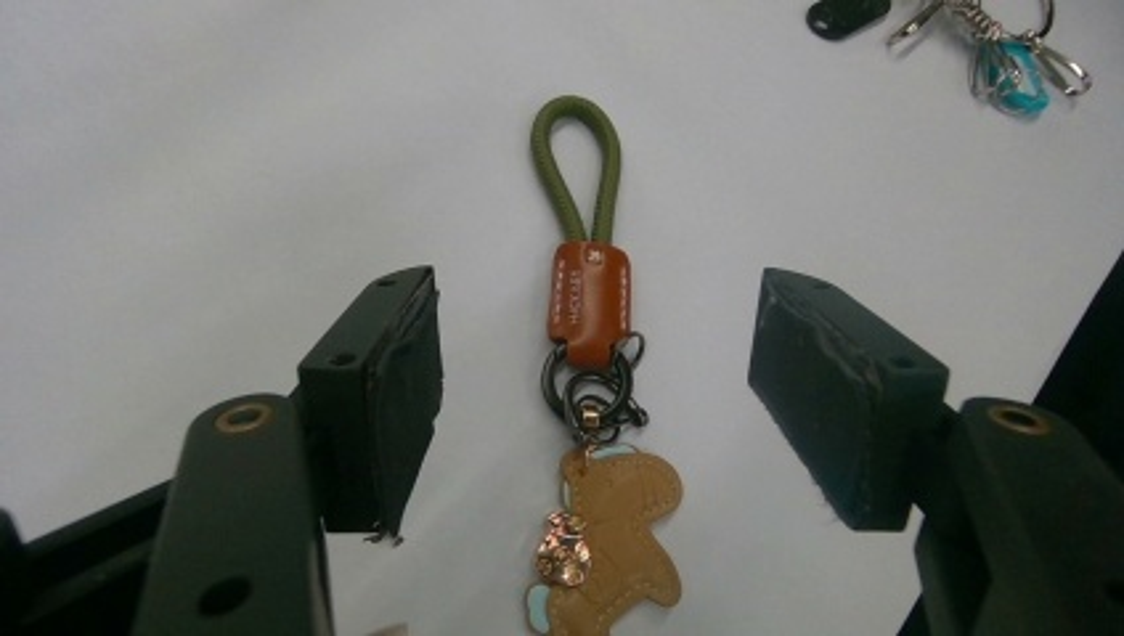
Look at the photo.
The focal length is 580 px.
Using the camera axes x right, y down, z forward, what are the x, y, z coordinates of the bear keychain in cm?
(1.1, 6.7, 15.7)
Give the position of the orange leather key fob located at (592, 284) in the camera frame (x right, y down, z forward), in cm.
(0.9, -1.0, 17.9)
